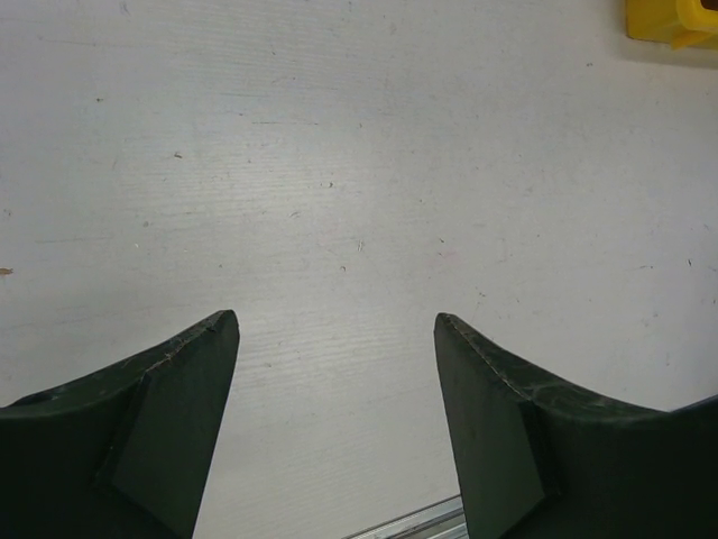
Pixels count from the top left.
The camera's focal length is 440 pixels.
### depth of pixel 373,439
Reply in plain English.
Somewhere near 31.0 cm.

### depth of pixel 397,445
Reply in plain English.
Somewhere near 31.8 cm.

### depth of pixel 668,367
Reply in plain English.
Somewhere near 44.4 cm.

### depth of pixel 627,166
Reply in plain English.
Somewhere near 40.4 cm.

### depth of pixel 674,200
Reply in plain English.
Somewhere near 43.5 cm.

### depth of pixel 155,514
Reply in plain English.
Somewhere near 9.1 cm.

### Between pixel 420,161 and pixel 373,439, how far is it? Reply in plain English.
Somewhere around 20.0 cm.

